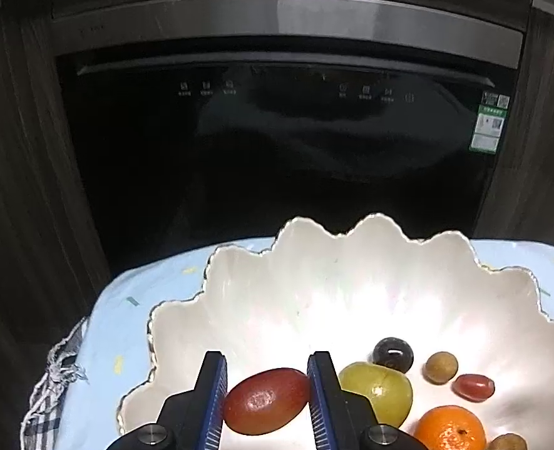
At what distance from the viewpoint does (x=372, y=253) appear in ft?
0.92

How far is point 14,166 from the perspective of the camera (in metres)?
0.40

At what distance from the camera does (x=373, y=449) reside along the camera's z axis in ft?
0.22

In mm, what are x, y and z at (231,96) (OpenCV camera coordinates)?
(-53, -156, 441)

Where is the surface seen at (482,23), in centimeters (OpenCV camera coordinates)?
(24.3, -24.6, 36.3)

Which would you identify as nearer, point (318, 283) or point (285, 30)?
point (318, 283)

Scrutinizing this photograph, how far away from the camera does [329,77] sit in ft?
1.39

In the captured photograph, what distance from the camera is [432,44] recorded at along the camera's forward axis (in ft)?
1.27

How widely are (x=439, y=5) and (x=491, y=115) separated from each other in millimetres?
159

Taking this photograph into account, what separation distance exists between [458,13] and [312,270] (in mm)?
353

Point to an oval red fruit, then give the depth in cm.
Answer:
(266, 401), 10.4 cm

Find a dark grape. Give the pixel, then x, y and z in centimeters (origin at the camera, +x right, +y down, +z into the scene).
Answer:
(394,354), at (7.7, 8.2, 22.9)

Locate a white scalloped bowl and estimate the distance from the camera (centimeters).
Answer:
[491, 290], 25.0 centimeters

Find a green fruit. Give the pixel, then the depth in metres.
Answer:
(381,390), 0.183 metres

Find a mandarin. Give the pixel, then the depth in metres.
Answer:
(451, 431), 0.169 metres

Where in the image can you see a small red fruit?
(473, 387)

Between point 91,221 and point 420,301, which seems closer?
point 420,301

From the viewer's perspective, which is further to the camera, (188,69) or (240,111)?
(240,111)

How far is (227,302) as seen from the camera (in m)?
0.23

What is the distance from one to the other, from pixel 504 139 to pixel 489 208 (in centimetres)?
11.3

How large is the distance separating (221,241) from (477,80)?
1.404 ft

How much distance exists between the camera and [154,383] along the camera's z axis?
17.4cm

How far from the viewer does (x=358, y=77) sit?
422 millimetres
